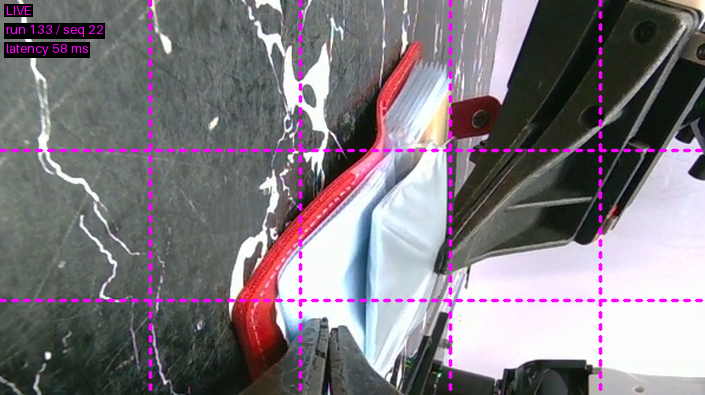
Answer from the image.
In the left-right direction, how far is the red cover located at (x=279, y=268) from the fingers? left by 10 mm
